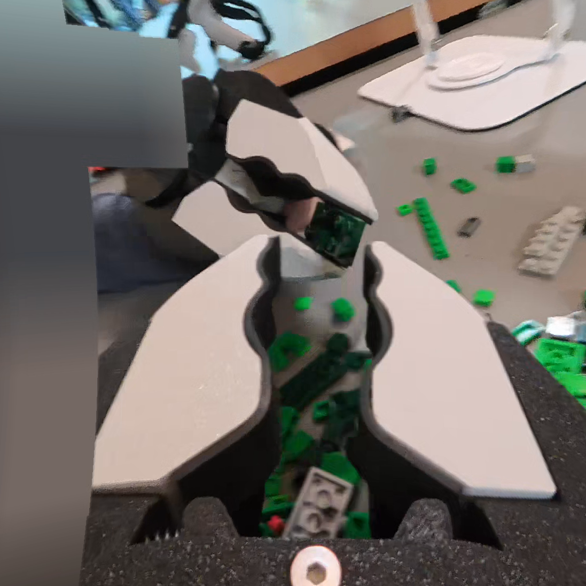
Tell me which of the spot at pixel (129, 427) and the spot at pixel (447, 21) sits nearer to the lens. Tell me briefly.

Going with the spot at pixel (129, 427).

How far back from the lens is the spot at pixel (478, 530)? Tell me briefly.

That's 61mm.

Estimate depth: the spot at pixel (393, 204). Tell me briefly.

About 298mm.

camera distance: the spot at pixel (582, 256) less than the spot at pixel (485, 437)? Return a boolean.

false

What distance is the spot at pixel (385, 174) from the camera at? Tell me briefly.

I'd estimate 334mm.

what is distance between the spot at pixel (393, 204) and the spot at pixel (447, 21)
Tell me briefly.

Roughly 455mm in a straight line.

